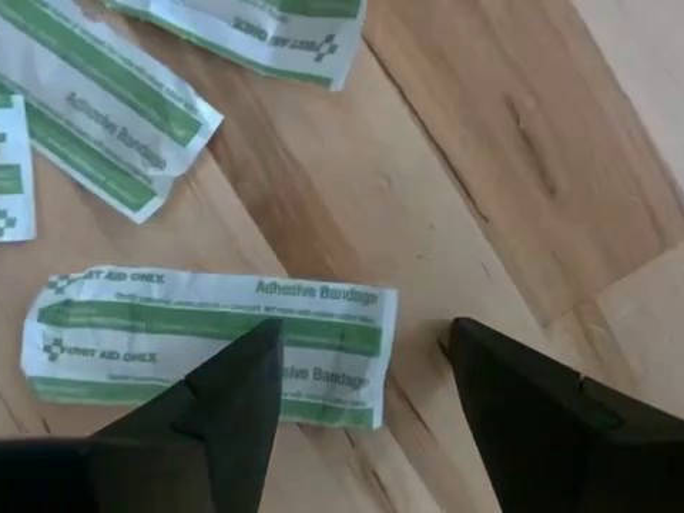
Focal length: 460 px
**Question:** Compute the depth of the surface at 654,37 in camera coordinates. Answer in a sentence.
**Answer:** The distance from the camera to the surface at 654,37 is 0.102 metres.

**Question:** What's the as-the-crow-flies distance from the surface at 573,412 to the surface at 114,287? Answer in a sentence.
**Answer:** Between the surface at 573,412 and the surface at 114,287, the distance is 0.098 metres.

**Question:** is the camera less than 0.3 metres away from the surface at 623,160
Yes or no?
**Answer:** Yes

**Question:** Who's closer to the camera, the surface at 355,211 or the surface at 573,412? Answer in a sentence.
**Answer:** The surface at 355,211 and the surface at 573,412 differ in depth, and the closer of them is the surface at 573,412.

